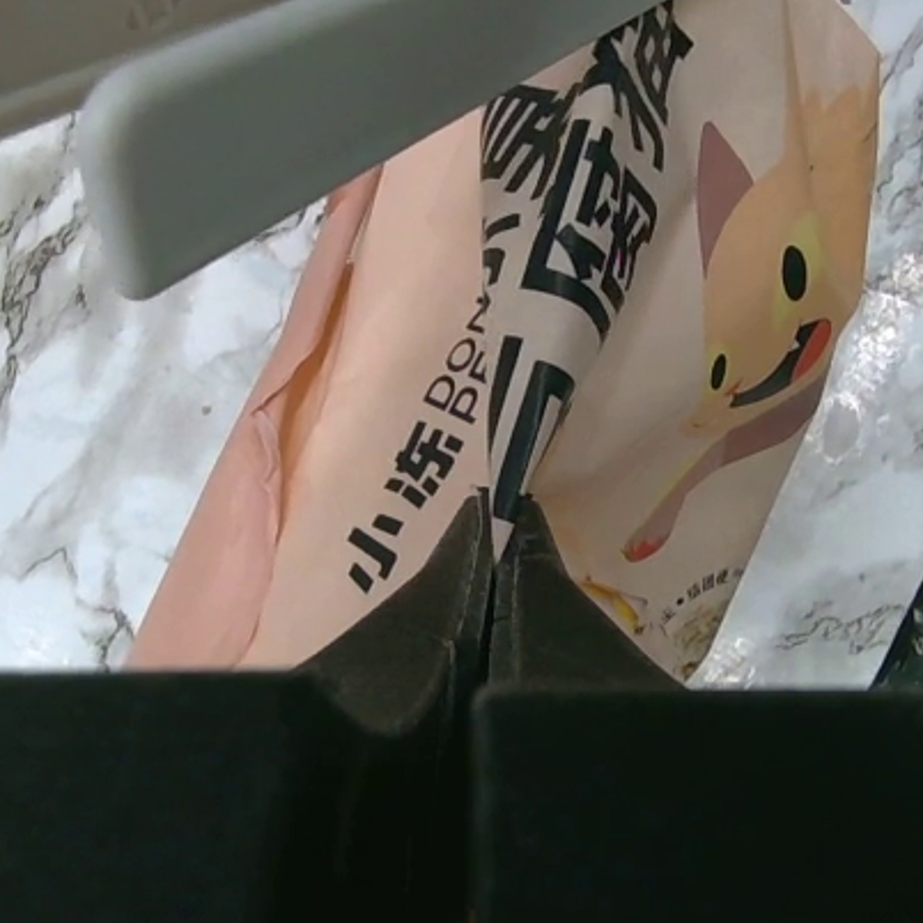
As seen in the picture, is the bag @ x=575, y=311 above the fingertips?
Yes.
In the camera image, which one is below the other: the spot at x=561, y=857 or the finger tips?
In the camera image, the spot at x=561, y=857 is below the finger tips.
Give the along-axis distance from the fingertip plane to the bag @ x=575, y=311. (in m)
About 0.006 meters along the axis.
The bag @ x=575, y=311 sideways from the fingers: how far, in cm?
1.1 centimeters to the right, approximately.
